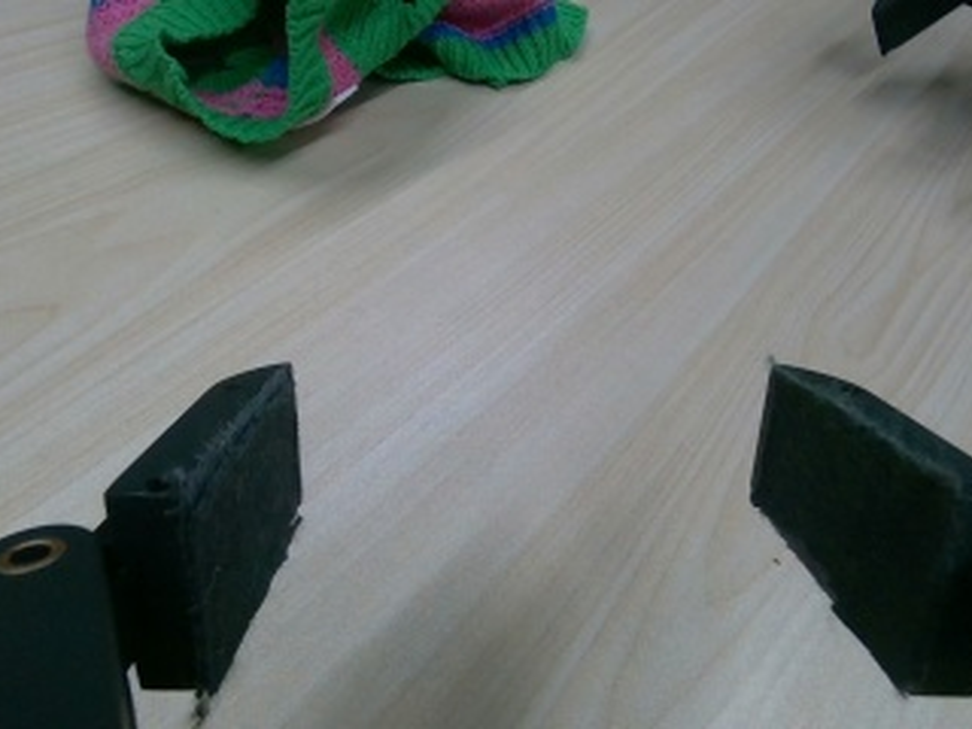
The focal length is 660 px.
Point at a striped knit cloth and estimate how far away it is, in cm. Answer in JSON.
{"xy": [253, 65], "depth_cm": 23.9}
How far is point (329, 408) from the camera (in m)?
0.165
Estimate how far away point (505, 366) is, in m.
0.178
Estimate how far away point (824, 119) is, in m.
0.271
